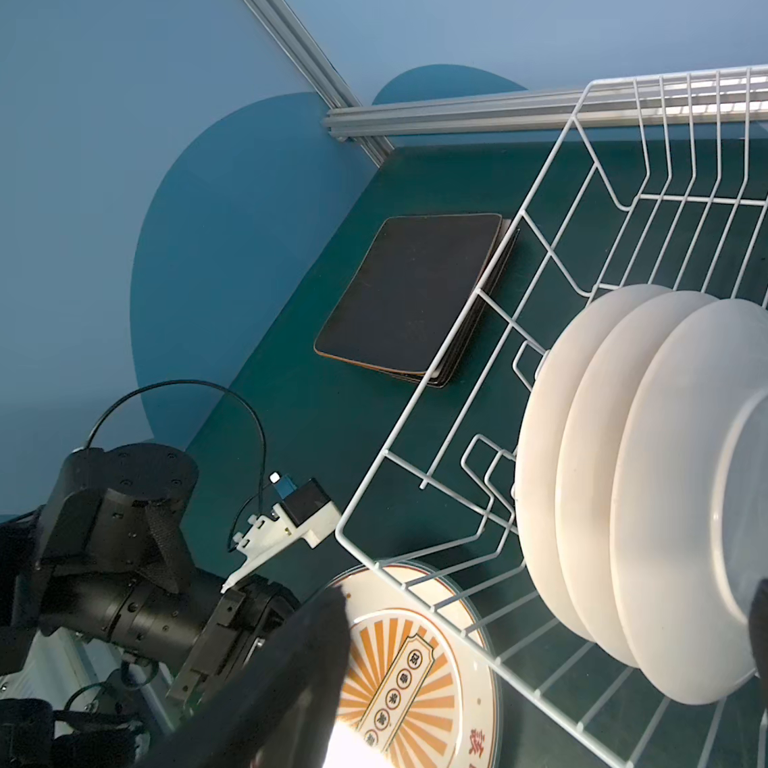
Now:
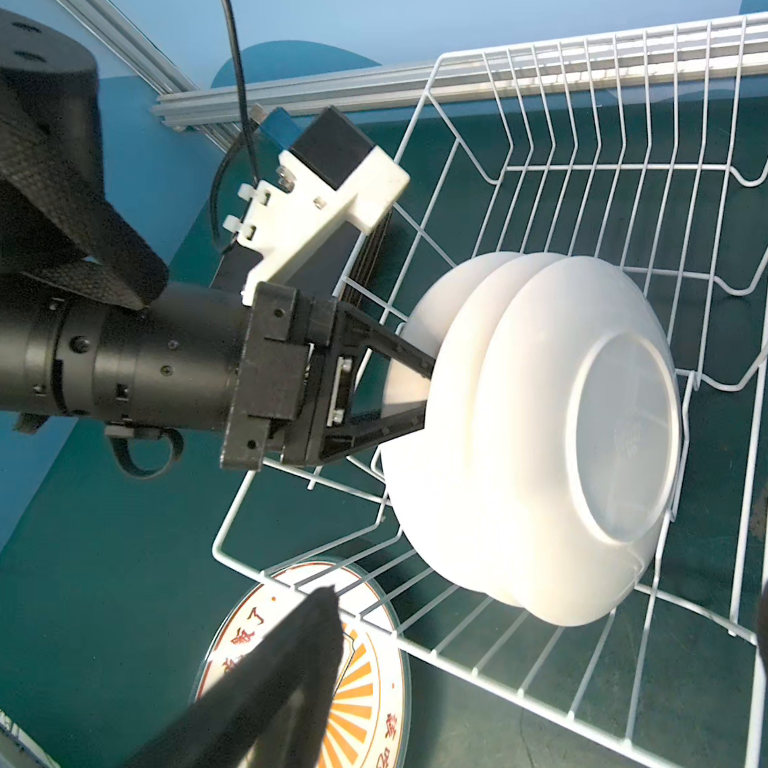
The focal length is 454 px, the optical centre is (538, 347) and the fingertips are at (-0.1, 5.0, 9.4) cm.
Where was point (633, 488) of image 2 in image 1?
out of view
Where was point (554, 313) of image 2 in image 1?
[708, 360]
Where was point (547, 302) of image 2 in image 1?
[701, 348]
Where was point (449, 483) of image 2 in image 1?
[586, 524]
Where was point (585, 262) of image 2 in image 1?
[739, 306]
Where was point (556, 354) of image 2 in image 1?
[707, 404]
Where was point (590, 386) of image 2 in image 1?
[741, 444]
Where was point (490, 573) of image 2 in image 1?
[614, 630]
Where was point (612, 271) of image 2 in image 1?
[766, 319]
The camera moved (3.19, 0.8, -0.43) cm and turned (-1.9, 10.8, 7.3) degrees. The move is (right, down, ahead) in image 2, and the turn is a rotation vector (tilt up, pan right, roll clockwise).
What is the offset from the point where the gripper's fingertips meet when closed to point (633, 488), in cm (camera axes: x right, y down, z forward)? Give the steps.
In image 1: out of view, so can't triangulate
Depth ≈ 26.2 cm
Right of the camera ≈ 5.5 cm
Down from the camera ≈ 7.6 cm
Offset = (right, down, depth) - fingertips = (5.5, 7.6, 26.2) - (-0.1, 5.0, 9.4) = (5.6, 2.6, 16.8) cm
Between the fingers? no
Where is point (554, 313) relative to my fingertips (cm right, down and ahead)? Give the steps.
In image 1: (708, 360)
Lens distortion: small
With the camera's turn undone = (708, 360) rotated by (1.9, -10.8, -7.3) degrees = (615, 329)
Disparity in x = 615 - 554 = 61 px
Pixels from centre = 615 - 538 = 77 px
Depth = (focal length · move right - pixels from centre · move ahead) / disparity = (454 · 3.19 - 77 · (-0.43)) / 61 = (1448.26 - (-33.11)) / 61 = 1481.37 / 61 = 24.3 cm
Right of the camera = (x - centre x) · depth / focal length = (554 - 538) · 24.3 / 454 = 0.9 cm
Down from the camera = (y - centre y) · depth / focal length = (313 - 347) · 24.3 / 454 = -1.8 cm
Offset = (right, down, depth) - fingertips = (0.9, -1.8, 24.3) - (-0.1, 5.0, 9.4) = (1.0, -6.8, 14.9) cm
Between the fingers? no
